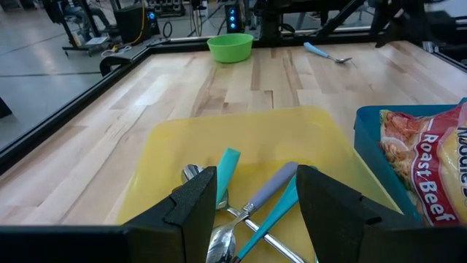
<question>remaining end effector advance to the yellow tray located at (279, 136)? No need to be exact.</question>
<answer>151 millimetres</answer>
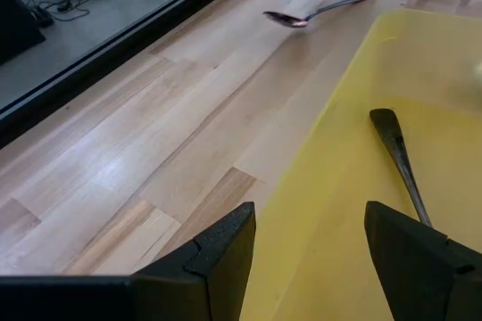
<question>remaining end effector advance to the silver spoon located at (285, 19)? No need to be exact.</question>
<answer>253 millimetres</answer>
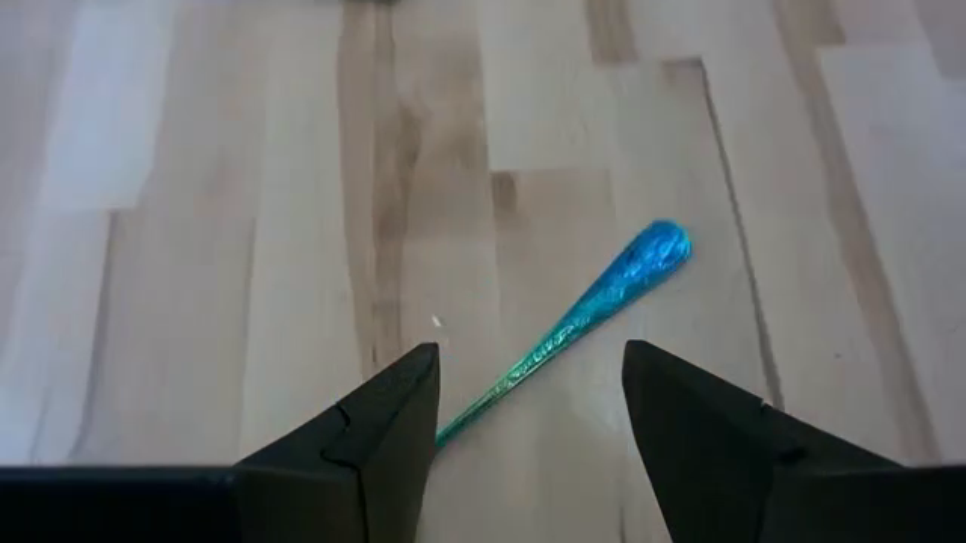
<question>remaining end effector advance to the blue patterned utensil handle? No need to be exact.</question>
<answer>64 millimetres</answer>
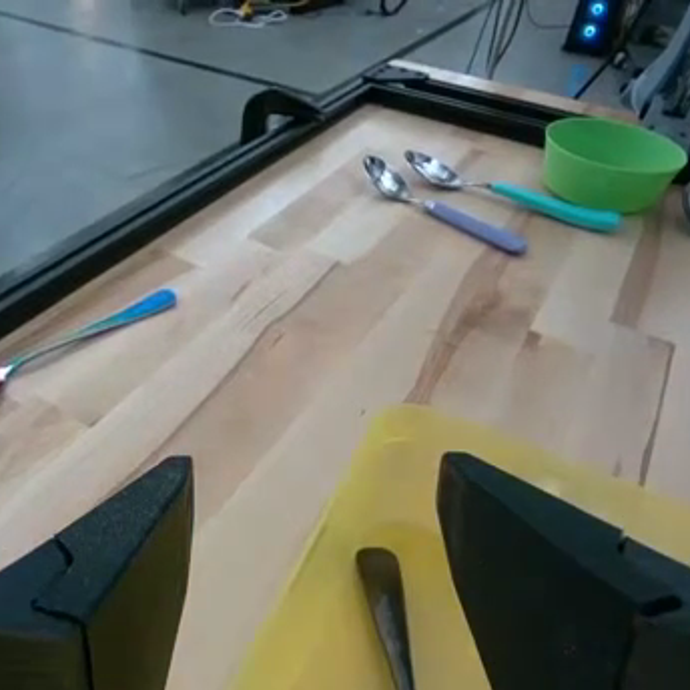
<question>remaining end effector advance to the dark spoon located at (378, 560)? No need to be exact.</question>
<answer>153 millimetres</answer>
